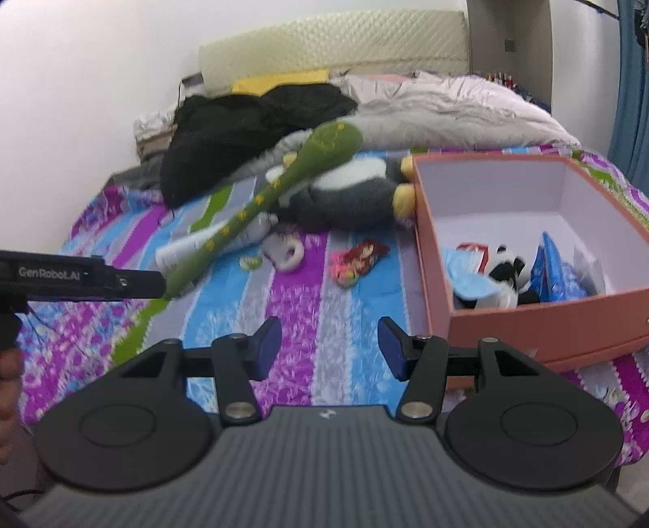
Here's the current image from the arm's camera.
Depth of the surface at (443, 234) from the viewer? Reply in plain English. Close to 0.475 metres.
Assess if the surface at (468, 67) is at a larger distance from the camera than the surface at (210, 382). Yes.
Who's farther from the camera here, the surface at (312, 111) or the surface at (340, 163)? Reply in plain English. the surface at (312, 111)
What's the camera depth reading for the surface at (435, 158)? Reply in plain English. 0.456 metres, roughly.
Estimate depth: the surface at (337, 394). Reply in plain English. The surface at (337, 394) sits about 0.282 metres away.
